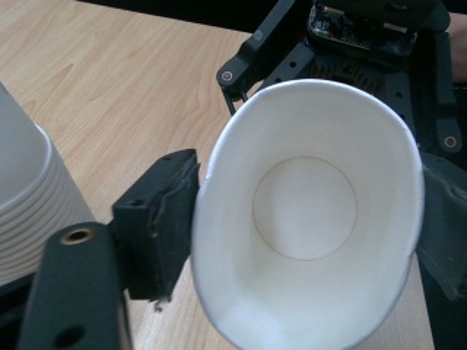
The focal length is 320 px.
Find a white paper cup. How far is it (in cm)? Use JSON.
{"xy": [311, 199], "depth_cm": 12.2}
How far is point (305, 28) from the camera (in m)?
0.161
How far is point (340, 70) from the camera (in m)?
0.156
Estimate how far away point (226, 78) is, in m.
0.147
